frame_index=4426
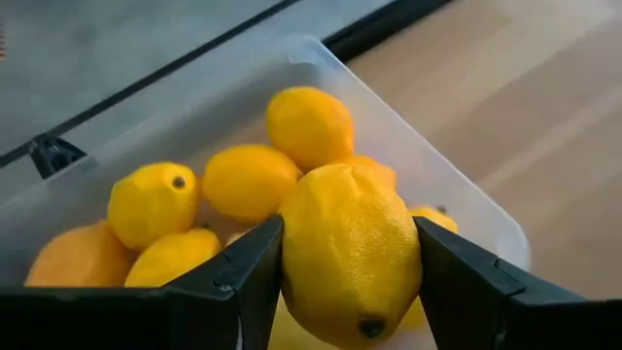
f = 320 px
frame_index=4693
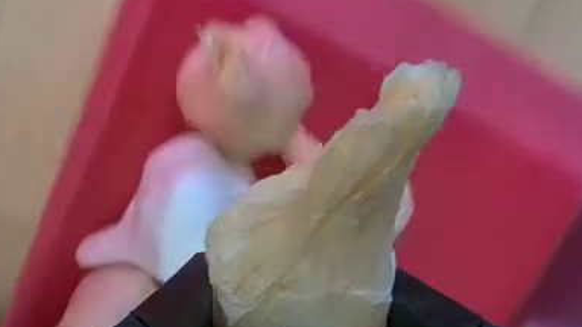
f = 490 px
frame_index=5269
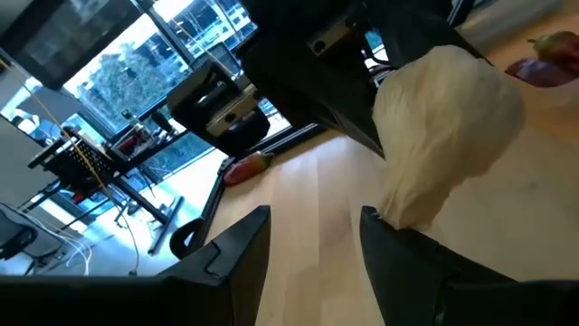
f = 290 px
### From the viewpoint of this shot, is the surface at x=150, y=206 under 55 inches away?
no

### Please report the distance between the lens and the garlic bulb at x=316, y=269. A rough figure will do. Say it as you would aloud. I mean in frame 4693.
three inches

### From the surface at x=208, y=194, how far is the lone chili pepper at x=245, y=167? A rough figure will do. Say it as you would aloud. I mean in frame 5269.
four inches

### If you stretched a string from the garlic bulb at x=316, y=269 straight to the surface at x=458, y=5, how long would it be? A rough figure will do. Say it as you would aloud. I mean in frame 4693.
seven inches

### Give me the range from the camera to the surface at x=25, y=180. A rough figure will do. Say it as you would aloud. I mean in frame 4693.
seven inches

